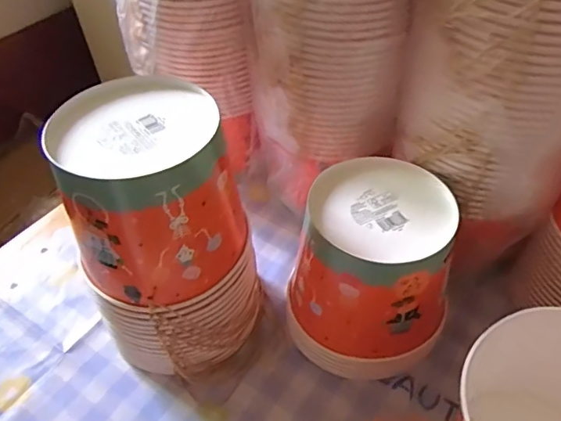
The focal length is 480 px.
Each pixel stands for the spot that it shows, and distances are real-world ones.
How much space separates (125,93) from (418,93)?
258mm

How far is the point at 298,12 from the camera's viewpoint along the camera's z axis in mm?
420

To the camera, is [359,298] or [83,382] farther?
[83,382]

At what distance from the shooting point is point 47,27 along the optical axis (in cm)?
104.2

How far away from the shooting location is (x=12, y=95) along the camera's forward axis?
1.08 metres

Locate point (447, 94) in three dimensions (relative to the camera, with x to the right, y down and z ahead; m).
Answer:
(0.139, -0.096, 0.401)

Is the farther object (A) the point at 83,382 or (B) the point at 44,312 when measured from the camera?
(B) the point at 44,312

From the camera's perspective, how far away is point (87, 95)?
0.40m

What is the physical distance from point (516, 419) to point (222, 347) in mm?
283

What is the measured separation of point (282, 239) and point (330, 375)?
198mm

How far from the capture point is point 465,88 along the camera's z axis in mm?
380

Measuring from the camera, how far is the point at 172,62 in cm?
53.1

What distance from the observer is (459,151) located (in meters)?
0.42

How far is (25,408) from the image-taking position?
1.577 feet

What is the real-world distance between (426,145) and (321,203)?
0.371ft

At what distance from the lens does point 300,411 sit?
48.1cm

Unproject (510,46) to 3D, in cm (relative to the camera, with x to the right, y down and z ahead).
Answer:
(16.4, -11.7, 34.4)

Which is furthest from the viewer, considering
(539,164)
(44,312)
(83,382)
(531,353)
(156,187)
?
(44,312)

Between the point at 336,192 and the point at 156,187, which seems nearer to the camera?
the point at 156,187

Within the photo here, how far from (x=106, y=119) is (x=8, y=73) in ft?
2.60

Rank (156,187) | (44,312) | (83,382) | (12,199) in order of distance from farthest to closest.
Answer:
(12,199) → (44,312) → (83,382) → (156,187)

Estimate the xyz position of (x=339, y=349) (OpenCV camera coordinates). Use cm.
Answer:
(5.8, 13.6, 47.2)

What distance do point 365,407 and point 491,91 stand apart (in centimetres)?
32.1
